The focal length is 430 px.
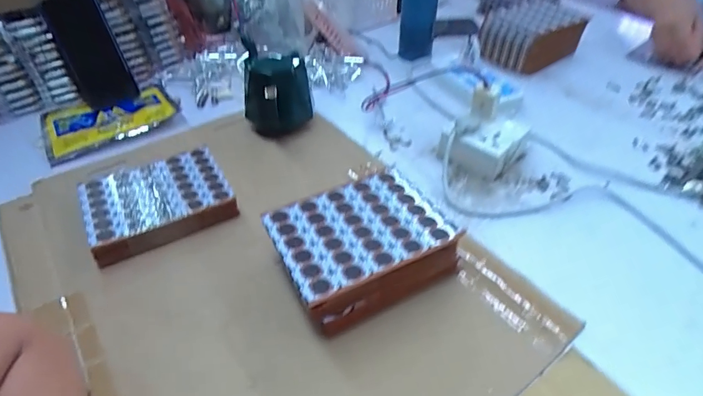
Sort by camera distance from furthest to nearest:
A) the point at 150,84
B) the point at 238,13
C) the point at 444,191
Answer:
the point at 238,13
the point at 150,84
the point at 444,191

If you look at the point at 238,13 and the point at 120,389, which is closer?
the point at 120,389

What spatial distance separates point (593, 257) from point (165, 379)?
0.428m

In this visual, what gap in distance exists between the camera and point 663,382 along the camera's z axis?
35.7cm

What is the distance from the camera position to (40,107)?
2.211 ft

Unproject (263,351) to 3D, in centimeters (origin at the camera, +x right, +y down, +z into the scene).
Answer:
(-7.6, 13.4, 37.0)

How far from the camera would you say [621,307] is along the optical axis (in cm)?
41.0

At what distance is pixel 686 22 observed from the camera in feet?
2.315

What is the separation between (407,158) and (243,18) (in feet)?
1.647

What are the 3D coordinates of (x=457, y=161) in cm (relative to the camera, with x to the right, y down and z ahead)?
(14.0, -4.8, 56.3)

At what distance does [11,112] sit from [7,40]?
106 mm

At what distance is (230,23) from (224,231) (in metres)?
0.581

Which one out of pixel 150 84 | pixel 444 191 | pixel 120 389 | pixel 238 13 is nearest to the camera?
pixel 120 389

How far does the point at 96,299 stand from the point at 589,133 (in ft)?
2.178

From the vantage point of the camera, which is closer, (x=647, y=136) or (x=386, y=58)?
(x=647, y=136)

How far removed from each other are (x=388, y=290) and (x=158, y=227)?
24.5cm

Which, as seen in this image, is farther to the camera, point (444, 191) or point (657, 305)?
point (444, 191)

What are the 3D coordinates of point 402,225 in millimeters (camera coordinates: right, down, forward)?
(48, 26, 399)

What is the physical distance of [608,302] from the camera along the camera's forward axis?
1.359ft

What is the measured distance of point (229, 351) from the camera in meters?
0.369

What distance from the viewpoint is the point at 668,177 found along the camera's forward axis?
54.9 cm

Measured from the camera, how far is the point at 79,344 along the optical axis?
1.253 ft

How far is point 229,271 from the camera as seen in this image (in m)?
0.437
